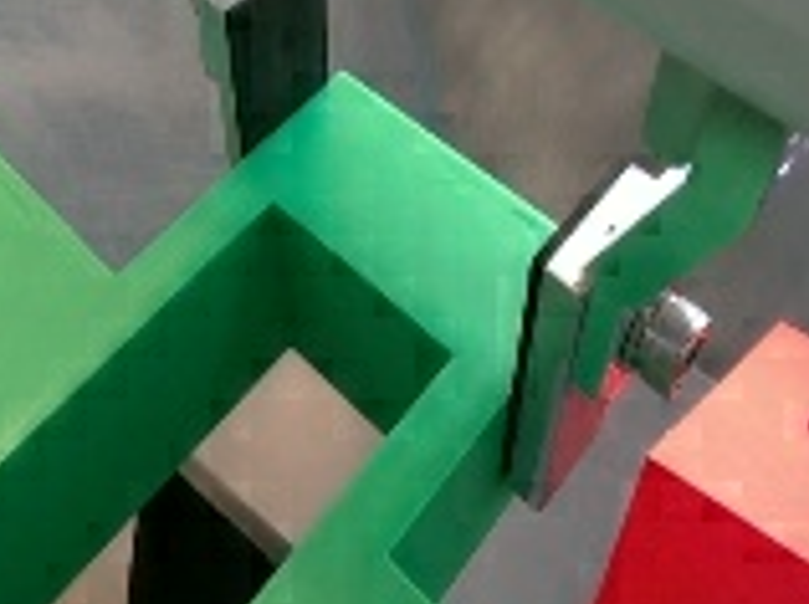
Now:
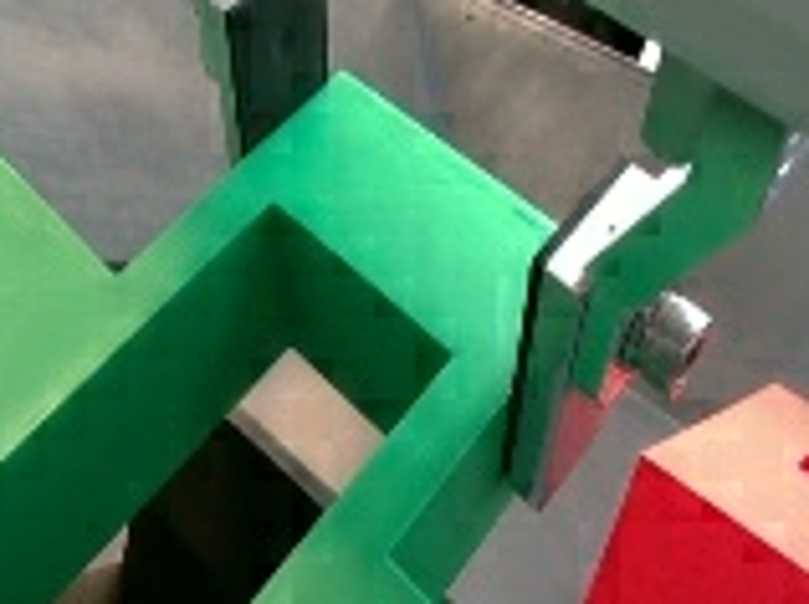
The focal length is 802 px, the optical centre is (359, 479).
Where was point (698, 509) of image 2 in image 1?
[705, 508]
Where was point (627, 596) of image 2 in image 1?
[634, 595]
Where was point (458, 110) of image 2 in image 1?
[442, 49]
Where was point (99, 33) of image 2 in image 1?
[63, 33]
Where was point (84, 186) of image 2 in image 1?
[58, 202]
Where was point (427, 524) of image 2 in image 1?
on the gripper
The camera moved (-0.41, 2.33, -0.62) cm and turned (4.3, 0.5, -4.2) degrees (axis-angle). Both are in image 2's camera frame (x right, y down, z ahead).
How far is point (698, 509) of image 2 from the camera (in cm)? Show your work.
Match in image 1: (705, 508)
Lens distortion: small
Without the rotation = (705, 508) rotated by (-4.3, -0.5, 4.2) degrees = (694, 593)
Disparity in y = 593 − 509 = 84 px
Pixels from centre = 593 − 479 = 114 px
Depth = (focal length × move down − pixels from centre × move ahead) ÷ disparity = (802 × 2.33 − 114 × (-0.62)) ÷ 84 = (1868.66 − (-70.68)) ÷ 84 = 1939.34 ÷ 84 = 23.1 cm
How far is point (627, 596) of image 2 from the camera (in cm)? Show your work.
Match in image 1: (634, 595)
Lens distortion: small, but non-square pixels can throw off triangulation
Depth ≈ 24.7 cm
